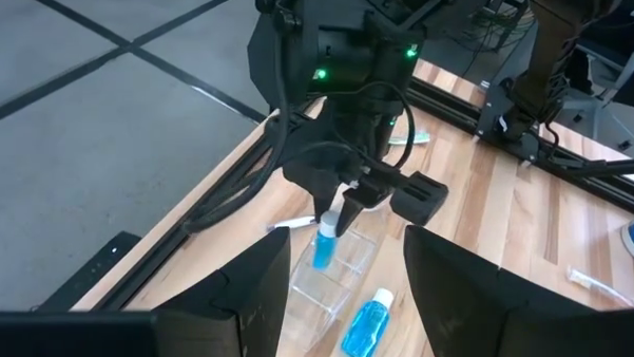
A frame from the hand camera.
[request] how far between the spot at pixel <101, 15> and the blue-teal toothpaste tube @ <324, 247>
[reply] They're about 240.4 cm apart.
[request] Of the spot at pixel <101, 15> and the blue-teal toothpaste tube @ <324, 247>, which has the smaller depth?
[reply] The closer one is the blue-teal toothpaste tube @ <324, 247>.
[request] Find out if the spot at pixel <151, 235> is farther than 90 cm from the camera
(yes/no)
[reply] No
[request] the depth at the spot at pixel <167, 167>?
[reply] Roughly 150.3 cm.
